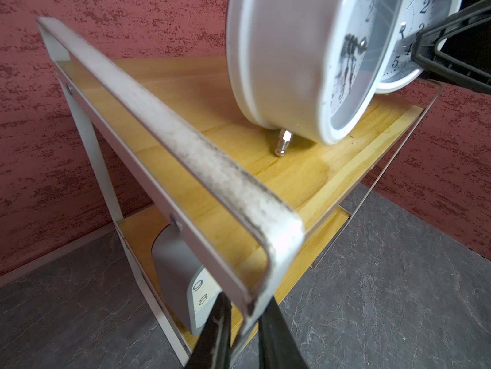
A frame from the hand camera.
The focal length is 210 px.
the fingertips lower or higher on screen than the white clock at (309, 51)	lower
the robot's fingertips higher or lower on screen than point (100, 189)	lower
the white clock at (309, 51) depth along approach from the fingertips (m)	0.015
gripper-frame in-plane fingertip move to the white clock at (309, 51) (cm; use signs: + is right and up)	(2.1, 9.3)
